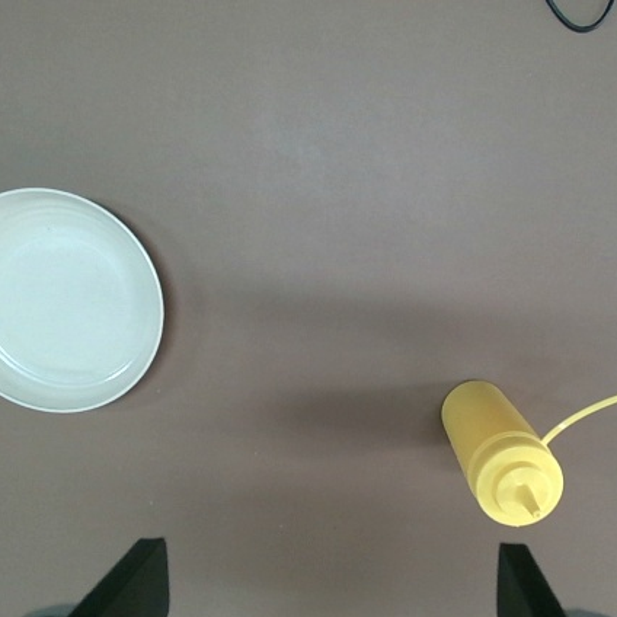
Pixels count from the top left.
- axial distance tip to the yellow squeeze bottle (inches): 8.5
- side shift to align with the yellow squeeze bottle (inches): 4.2 right
